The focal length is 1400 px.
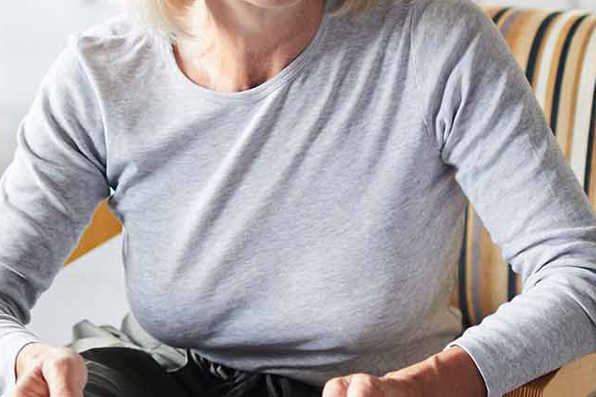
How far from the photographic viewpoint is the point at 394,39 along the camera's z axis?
1.52 metres

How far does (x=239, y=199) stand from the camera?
1522 millimetres

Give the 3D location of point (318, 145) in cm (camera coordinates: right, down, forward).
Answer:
(2, -6, 151)

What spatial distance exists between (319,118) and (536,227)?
0.86 ft

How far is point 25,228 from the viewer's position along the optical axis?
1580 millimetres

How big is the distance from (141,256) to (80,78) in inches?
8.3

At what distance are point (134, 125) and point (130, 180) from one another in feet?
0.21

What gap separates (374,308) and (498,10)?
2.17ft

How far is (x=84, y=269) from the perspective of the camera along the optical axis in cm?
317

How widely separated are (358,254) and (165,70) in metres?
0.31

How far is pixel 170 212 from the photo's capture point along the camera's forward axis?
1.56 metres

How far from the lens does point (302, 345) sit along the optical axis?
154 cm

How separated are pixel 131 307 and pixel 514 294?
21.8 inches

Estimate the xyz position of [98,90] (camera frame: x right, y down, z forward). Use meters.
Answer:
(-0.22, -0.12, 1.56)

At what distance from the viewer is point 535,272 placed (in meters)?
1.45

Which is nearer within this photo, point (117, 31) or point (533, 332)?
point (533, 332)

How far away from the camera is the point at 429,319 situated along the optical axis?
1592 mm

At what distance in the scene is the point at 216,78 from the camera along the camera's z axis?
61.8 inches

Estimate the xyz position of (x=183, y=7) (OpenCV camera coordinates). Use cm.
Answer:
(-13, -22, 162)
